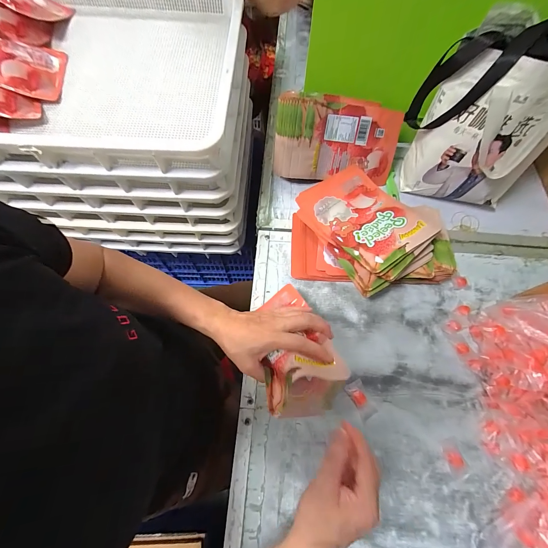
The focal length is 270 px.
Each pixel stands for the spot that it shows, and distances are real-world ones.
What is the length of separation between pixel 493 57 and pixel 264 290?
1.710 feet

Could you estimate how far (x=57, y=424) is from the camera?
37.3cm

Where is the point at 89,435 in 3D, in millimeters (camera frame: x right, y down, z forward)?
(-265, 232, 381)

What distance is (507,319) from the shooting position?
0.472 m

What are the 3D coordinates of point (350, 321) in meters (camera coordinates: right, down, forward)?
(0.148, 0.093, 0.516)

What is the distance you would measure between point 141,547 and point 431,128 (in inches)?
39.26

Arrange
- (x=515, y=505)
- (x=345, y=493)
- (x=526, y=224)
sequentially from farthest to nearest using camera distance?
(x=526, y=224) → (x=515, y=505) → (x=345, y=493)

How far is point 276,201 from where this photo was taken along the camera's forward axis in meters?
0.634

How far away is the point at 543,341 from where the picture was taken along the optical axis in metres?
0.428

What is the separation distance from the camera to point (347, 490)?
0.275 meters

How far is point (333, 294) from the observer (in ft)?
1.771

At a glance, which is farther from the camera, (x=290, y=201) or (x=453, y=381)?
(x=290, y=201)

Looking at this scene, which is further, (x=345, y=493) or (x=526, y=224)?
(x=526, y=224)

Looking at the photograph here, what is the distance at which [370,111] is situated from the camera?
56.7 cm

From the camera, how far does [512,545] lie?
38.3 centimetres

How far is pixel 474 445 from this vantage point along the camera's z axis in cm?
43.3

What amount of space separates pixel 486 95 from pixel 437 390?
0.500 meters

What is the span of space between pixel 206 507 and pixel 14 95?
3.050 feet

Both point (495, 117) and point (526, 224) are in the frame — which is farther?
point (526, 224)

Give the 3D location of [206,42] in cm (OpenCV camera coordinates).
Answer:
(-14.9, -50.9, 58.4)

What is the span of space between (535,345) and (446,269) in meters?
0.183

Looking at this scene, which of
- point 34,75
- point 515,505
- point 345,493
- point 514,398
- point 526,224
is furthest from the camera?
point 526,224

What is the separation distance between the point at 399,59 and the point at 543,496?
1000 mm
